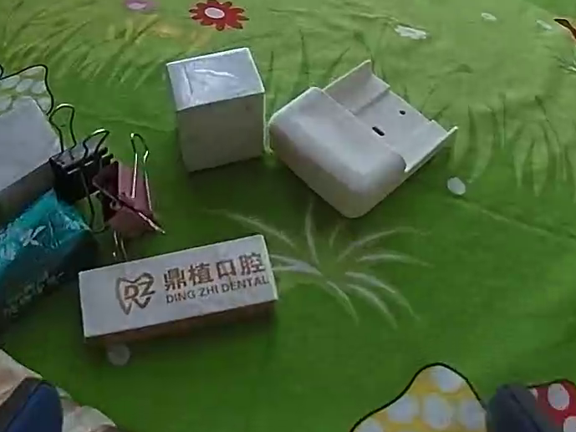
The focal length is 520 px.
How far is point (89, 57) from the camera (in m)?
0.30
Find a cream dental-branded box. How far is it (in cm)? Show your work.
Position in the image: (176, 288)
Endpoints: (80, 312), (273, 271)
Apparent size = sqrt((273 - 80)**2 + (312 - 271)**2) = 197 px
Physical size ~ 8.0 cm
Depth = focal length * physical size / apparent size = 520 * 8.0 / 197 = 21.1 cm
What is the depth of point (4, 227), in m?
0.20
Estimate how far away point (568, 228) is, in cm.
24.1
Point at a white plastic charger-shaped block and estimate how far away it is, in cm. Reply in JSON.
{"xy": [351, 152], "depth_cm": 22.7}
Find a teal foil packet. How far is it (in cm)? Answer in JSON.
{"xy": [13, 263], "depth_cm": 19.3}
